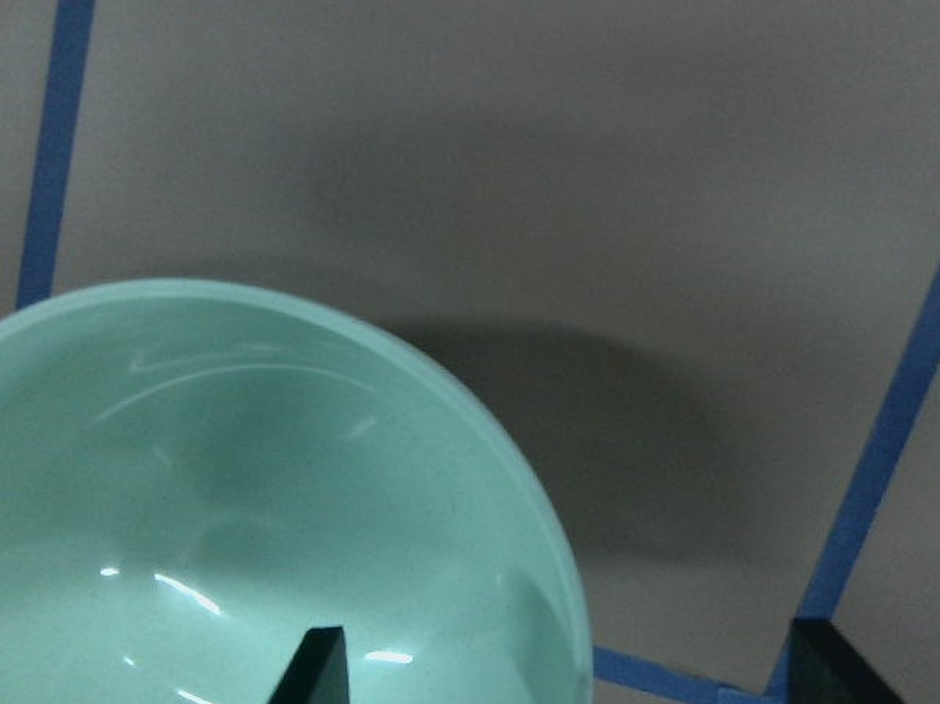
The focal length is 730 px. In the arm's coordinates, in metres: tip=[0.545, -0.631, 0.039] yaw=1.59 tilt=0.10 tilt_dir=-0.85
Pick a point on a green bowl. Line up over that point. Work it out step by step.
Green bowl: pixel (239, 469)
Spot straight below the gripper: (563, 561)
Error right in the image ≈ -0.085 m
Error up in the image ≈ 0.029 m
Image right, in the arm's axes = (cos(yaw), sin(yaw)) = (cos(1.59), sin(1.59)) = (-0.019, 1.000)
Image up, in the arm's axes = (-sin(yaw), cos(yaw)) = (-1.000, -0.019)
Move = error right × image right + error up × image up = -0.085 × (-0.019, 1.000) + 0.029 × (-1.000, -0.019) = (-0.027, -0.086) m
New position = tip + move = (0.545, -0.631) + (-0.027, -0.086) = (0.518, -0.717) m
Length of the move = √((-0.027)² + (-0.086)²) = 0.090 m
Lined up already (within 0.02 m)? 0.090 ≥ 0.02, so no
